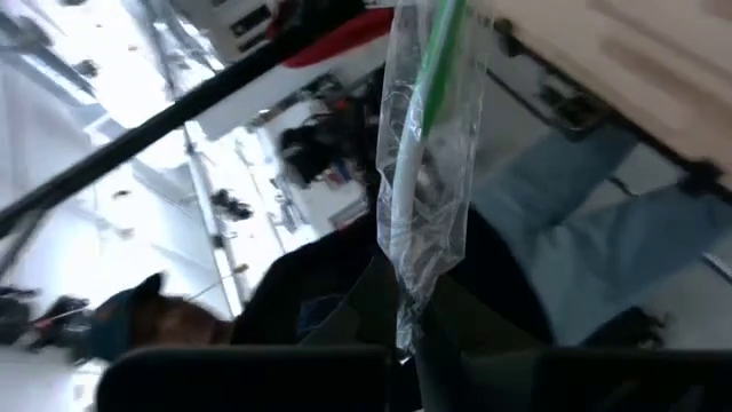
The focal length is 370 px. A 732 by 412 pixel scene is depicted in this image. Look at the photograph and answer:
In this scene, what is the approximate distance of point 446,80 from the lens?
3.72 inches

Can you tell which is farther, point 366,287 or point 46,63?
point 46,63

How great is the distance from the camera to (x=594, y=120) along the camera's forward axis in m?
0.432

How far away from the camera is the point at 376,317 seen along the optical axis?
0.223 ft

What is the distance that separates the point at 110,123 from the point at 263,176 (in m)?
1.872

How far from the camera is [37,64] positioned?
3.192 meters

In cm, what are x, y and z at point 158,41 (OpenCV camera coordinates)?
(-257.2, -206.1, 457.5)

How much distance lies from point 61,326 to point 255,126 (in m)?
3.621

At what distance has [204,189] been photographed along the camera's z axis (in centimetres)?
358.6

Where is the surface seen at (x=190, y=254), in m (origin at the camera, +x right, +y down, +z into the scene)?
(-1.916, 0.512, 4.050)

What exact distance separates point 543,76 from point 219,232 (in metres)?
3.254

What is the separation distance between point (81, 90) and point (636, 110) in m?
4.367

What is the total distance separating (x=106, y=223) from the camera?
128.93 inches

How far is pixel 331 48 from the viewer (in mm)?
1768

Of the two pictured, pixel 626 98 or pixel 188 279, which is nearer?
pixel 626 98

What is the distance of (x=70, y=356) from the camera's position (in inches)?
88.90

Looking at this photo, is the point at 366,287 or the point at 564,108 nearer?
the point at 366,287
